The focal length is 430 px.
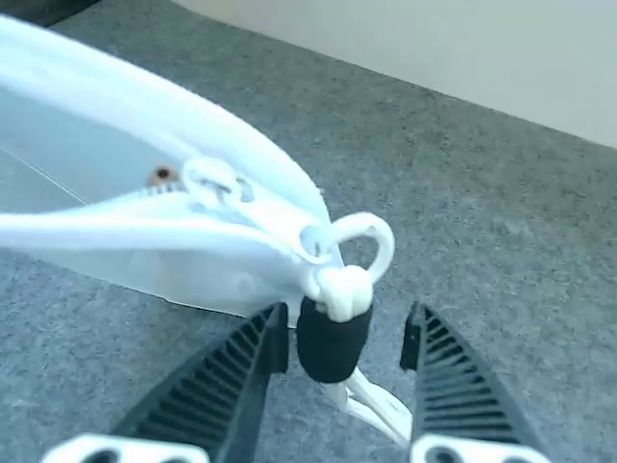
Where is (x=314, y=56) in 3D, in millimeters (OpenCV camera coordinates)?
(-5, -187, 465)

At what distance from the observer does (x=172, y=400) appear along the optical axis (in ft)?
0.282

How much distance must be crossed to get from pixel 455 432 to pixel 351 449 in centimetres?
16.6

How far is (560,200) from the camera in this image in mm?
326

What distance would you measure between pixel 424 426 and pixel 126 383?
22.5cm

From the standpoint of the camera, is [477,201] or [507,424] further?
[477,201]

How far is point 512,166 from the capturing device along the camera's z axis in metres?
0.351

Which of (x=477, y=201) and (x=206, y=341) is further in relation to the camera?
(x=477, y=201)

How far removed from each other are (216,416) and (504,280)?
0.246 metres

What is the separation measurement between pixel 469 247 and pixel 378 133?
13.7cm

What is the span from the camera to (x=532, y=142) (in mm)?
367

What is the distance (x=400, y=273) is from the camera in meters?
0.293

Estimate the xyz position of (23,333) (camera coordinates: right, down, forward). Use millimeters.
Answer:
(-190, 65, 279)

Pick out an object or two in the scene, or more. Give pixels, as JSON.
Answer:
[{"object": "pouch", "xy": [193, 261]}]

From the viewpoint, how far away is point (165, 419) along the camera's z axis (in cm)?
8.2

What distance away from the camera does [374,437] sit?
0.230 m

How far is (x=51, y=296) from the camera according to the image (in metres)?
0.295

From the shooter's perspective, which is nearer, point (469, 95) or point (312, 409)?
point (312, 409)
